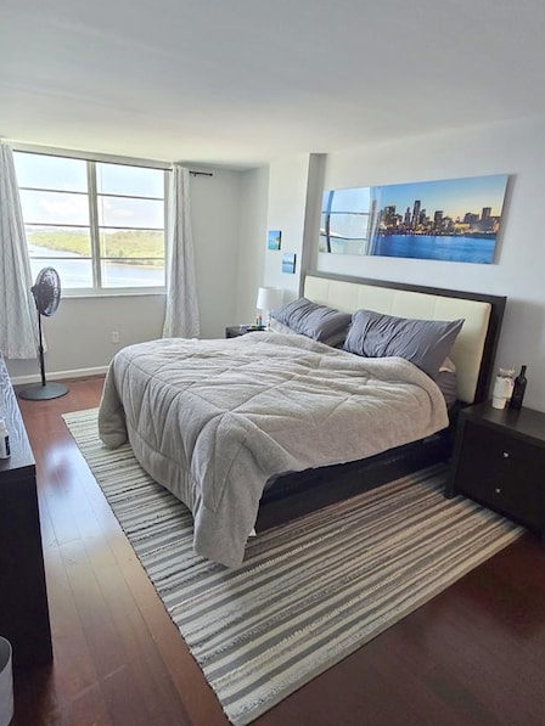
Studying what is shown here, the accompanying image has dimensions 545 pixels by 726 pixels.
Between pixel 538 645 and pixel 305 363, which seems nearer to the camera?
pixel 538 645

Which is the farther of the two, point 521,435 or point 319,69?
point 521,435

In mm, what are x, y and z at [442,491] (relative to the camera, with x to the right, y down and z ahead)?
(1053, 814, 2839)

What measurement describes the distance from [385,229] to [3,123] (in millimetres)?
3089

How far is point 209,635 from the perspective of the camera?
1687mm

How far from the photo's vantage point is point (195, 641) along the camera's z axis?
166 centimetres

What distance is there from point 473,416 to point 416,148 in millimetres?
2040

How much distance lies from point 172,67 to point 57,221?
2.77 metres

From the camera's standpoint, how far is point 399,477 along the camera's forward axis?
2864 millimetres

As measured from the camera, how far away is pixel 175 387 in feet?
7.85

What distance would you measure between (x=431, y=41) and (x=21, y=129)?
3.10m

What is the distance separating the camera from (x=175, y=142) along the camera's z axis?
3618mm

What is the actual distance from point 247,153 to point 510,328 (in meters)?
2.79

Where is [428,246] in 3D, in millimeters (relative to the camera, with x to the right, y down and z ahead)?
(1136, -870, 3283)

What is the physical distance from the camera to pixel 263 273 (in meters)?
4.93

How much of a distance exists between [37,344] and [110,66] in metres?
2.88

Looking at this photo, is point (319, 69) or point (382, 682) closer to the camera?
point (382, 682)

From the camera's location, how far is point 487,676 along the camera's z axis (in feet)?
5.55

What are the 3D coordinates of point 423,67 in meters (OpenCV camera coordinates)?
(0.67, -1.34, 1.98)

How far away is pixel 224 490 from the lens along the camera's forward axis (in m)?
1.92

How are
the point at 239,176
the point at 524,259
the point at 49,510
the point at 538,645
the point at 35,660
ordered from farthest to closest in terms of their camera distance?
the point at 239,176, the point at 524,259, the point at 49,510, the point at 538,645, the point at 35,660

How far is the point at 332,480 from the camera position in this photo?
2.42 meters

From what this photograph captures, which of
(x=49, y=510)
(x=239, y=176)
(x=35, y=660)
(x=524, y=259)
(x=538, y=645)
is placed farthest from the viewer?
(x=239, y=176)
